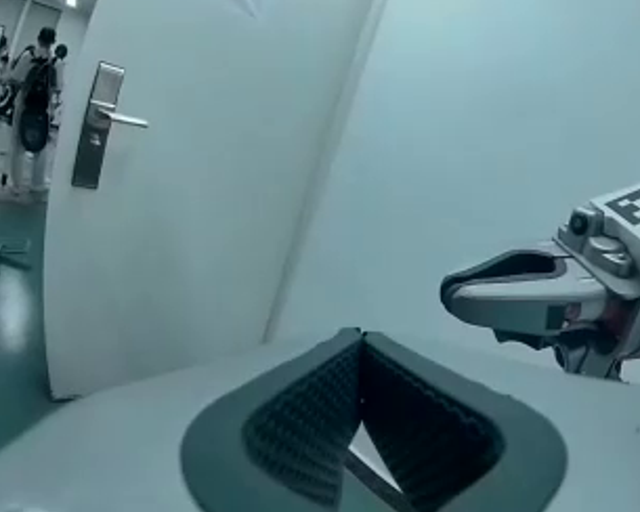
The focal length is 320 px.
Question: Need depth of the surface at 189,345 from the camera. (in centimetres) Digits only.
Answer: 115.7

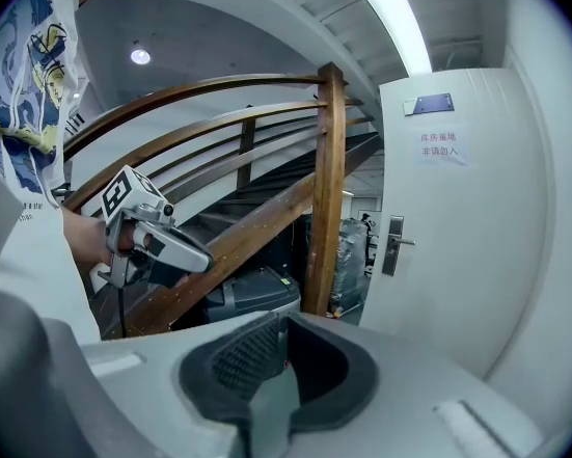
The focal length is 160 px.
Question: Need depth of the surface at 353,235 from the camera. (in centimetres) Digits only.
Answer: 143.2

